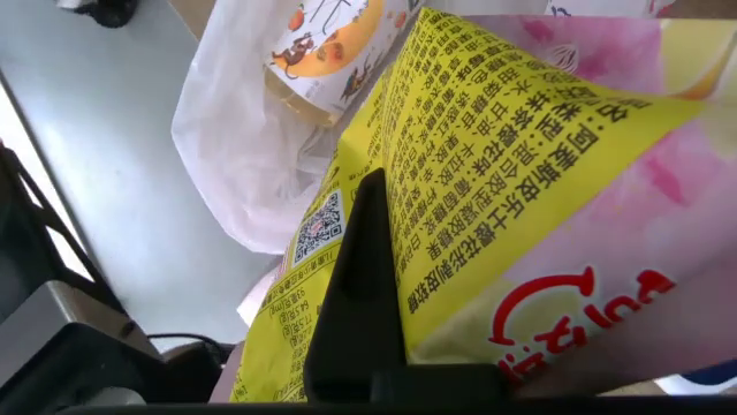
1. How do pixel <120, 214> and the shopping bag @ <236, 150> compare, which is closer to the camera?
The shopping bag @ <236, 150>.
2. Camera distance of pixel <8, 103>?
Roughly 196.7 cm.
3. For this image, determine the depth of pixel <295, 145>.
Roughly 29.3 cm.
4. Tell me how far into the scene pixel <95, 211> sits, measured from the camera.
Roughly 167.4 cm.
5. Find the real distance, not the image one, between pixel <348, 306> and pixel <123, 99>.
Roughly 192.0 cm.
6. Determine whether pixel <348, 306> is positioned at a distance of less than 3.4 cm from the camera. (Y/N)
N.
